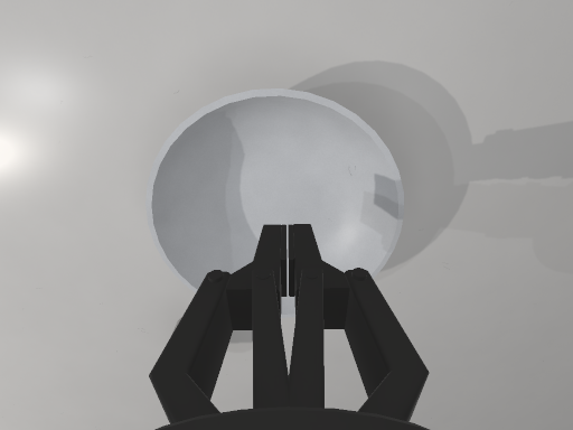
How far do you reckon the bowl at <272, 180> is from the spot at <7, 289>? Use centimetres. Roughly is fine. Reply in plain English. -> The real-world distance between the bowl at <272, 180> and the spot at <7, 289> is approximately 23 cm.
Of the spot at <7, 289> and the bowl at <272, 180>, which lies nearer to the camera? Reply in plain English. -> Of the spot at <7, 289> and the bowl at <272, 180>, the one in front from the camera's view is the bowl at <272, 180>.
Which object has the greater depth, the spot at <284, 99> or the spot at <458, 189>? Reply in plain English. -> Measured from the camera, the farther of the spot at <284, 99> and the spot at <458, 189> is the spot at <458, 189>.
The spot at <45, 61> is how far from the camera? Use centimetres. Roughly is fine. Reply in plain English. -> From the viewpoint of this photo, the spot at <45, 61> is 14 cm away.
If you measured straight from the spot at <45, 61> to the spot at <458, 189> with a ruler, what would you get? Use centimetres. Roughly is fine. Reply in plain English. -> The estimated distance from the spot at <458, 189> to the spot at <45, 61> is 25 cm.
